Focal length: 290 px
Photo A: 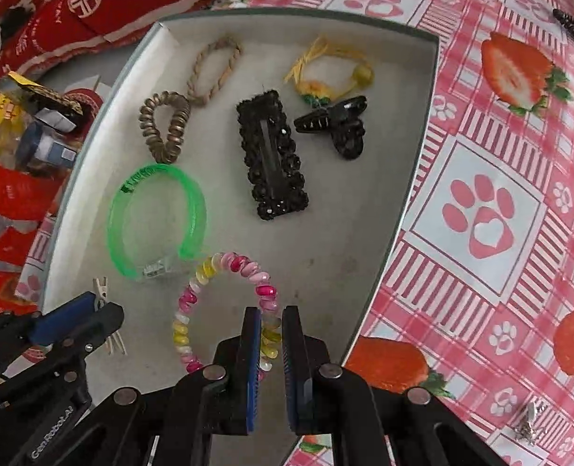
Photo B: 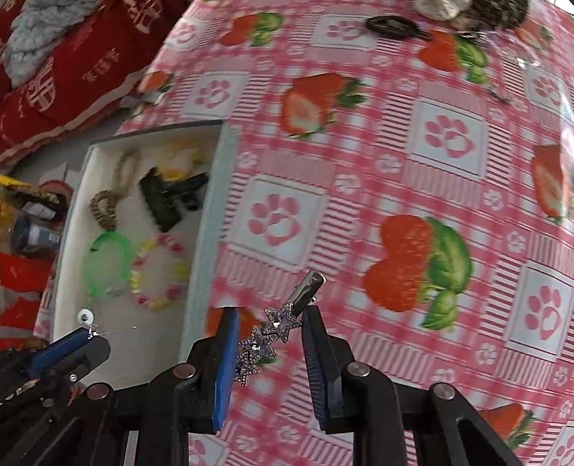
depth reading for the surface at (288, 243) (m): 0.24
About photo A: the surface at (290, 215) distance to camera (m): 0.15
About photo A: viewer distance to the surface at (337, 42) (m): 0.15
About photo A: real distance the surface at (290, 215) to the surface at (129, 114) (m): 0.16
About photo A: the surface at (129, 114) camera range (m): 0.19
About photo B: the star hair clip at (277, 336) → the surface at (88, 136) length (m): 1.57
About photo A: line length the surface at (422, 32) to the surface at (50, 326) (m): 0.28
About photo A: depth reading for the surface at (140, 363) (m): 0.16
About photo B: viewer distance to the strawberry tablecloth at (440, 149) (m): 0.22
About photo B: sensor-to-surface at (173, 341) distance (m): 0.24
